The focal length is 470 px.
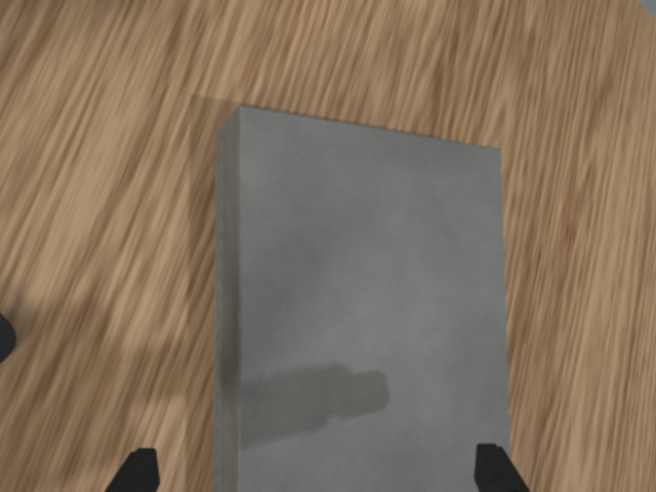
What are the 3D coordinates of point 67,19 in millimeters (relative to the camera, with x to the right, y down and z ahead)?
(-89, -77, 161)

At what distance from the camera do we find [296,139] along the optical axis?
16.3 centimetres

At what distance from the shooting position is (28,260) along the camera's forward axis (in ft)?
0.498

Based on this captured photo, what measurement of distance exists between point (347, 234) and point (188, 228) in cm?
6.0

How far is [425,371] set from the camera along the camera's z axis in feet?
0.598

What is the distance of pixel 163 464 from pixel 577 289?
239mm

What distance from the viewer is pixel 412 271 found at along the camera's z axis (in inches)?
7.18

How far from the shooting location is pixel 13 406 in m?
0.148

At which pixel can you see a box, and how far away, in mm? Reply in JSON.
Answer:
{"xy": [355, 308], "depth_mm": 169}

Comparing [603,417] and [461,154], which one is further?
[603,417]

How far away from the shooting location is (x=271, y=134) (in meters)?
0.158

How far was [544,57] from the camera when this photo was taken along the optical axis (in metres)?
0.277

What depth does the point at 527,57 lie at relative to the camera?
27.0 cm

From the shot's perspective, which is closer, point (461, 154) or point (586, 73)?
point (461, 154)

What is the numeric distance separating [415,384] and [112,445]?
4.29 inches

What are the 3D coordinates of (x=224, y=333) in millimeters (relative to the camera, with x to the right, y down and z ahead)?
(-36, 30, 164)

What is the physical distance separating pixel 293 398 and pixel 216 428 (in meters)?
0.035

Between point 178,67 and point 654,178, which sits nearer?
point 178,67
